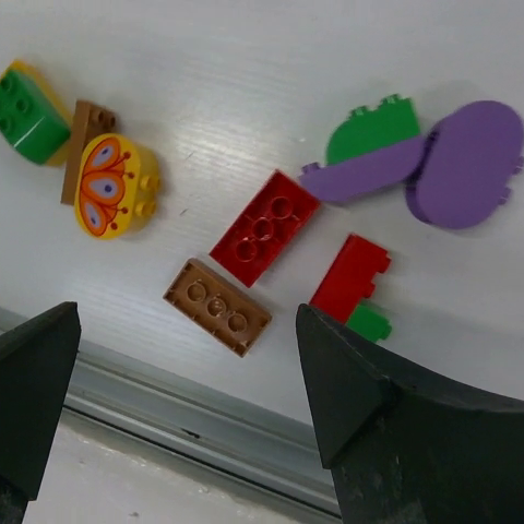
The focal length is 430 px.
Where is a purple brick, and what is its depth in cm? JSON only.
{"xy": [459, 188], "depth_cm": 21.0}
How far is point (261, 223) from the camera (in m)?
0.25
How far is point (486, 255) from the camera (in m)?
0.24
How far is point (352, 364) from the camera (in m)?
0.09
